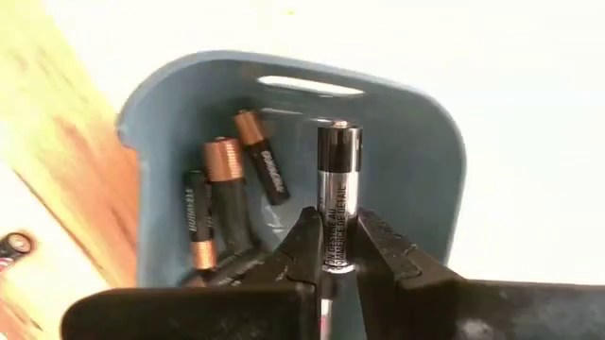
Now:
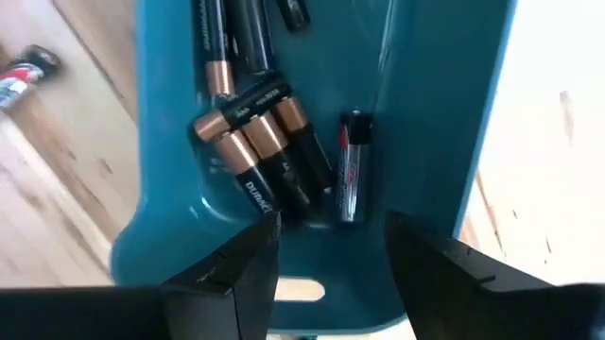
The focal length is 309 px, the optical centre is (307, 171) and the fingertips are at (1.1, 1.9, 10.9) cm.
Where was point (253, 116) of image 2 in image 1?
[234, 282]
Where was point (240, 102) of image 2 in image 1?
[222, 272]
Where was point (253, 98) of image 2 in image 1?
[234, 268]
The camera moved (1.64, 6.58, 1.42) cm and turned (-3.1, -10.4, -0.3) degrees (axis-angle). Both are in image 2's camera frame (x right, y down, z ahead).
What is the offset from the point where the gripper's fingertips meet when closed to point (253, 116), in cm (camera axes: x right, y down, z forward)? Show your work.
In image 1: (234, 282)
Lens distortion: small
Without the rotation = (234, 282) rotated by (3.1, 10.4, 0.3) degrees = (292, 261)
Parallax in y = 261 − 116 = 145 px
Pixels from centre = 261 − 171 = 90 px
Depth = (focal length × move down − pixels from centre × move ahead) ÷ parallax = (309 × 6.58 − 90 × 1.42) ÷ 145 = (2033.22 − 127.8) ÷ 145 = 1905.42 ÷ 145 = 13.1 cm
Right of the camera = (x − centre x) × depth ÷ focal length = (253 − 307) × 13.1 ÷ 309 = -2.3 cm
Down from the camera = (y − centre y) × depth ÷ focal length = (116 − 171) × 13.1 ÷ 309 = -2.3 cm
From the fingertips = (right, down, depth) − fingertips = (-2.3, -2.3, 13.1) − (1.1, 1.9, 10.9) = (-3.4, -4.2, 2.2) cm
Between the fingers? no
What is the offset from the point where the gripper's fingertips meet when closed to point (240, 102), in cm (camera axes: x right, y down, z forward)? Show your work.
In image 1: (222, 272)
Lens distortion: small
Without the rotation = (222, 272) rotated by (3.1, 10.4, 0.3) degrees = (280, 251)
Parallax in y = 251 − 102 = 149 px
Pixels from centre = 251 − 171 = 80 px
Depth = (focal length × move down − pixels from centre × move ahead) ÷ parallax = (309 × 6.58 − 80 × 1.42) ÷ 149 = (2033.22 − 113.6) ÷ 149 = 1919.62 ÷ 149 = 12.9 cm
Right of the camera = (x − centre x) × depth ÷ focal length = (240 − 307) × 12.9 ÷ 309 = -2.8 cm
Down from the camera = (y − centre y) × depth ÷ focal length = (102 − 171) × 12.9 ÷ 309 = -2.9 cm
From the fingertips = (right, down, depth) − fingertips = (-2.8, -2.9, 12.9) − (1.1, 1.9, 10.9) = (-3.9, -4.8, 2.0) cm
Between the fingers? no
